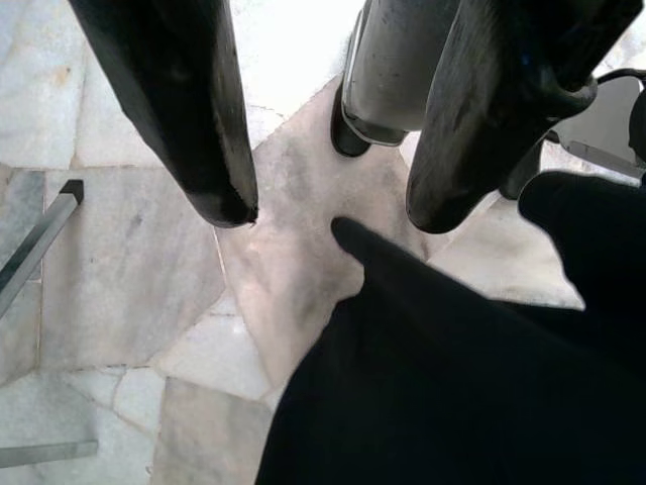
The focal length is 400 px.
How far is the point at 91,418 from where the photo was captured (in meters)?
0.670

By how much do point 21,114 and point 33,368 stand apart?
399 millimetres

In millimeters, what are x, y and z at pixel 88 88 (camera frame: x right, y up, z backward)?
(-349, 240, -591)

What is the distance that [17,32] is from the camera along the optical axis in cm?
57.5

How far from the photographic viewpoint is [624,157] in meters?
0.338

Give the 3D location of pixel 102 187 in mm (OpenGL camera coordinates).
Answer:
(-339, 96, -612)

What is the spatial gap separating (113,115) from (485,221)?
0.597 metres

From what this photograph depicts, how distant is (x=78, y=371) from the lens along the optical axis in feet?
2.155

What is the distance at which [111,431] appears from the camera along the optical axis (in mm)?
675

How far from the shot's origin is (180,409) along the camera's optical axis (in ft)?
2.217

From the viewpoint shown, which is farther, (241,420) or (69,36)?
(241,420)

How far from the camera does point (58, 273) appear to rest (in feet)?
2.063

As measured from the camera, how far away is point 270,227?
636 mm

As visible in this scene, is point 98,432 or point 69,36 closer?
point 69,36

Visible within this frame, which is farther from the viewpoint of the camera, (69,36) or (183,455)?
(183,455)

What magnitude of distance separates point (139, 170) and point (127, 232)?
0.099 metres

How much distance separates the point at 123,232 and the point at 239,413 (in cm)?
35.3

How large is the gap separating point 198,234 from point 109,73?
589 millimetres

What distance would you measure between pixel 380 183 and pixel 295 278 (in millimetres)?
202

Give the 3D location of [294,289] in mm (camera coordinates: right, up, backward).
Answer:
(-48, -63, -654)

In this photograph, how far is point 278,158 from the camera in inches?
24.40
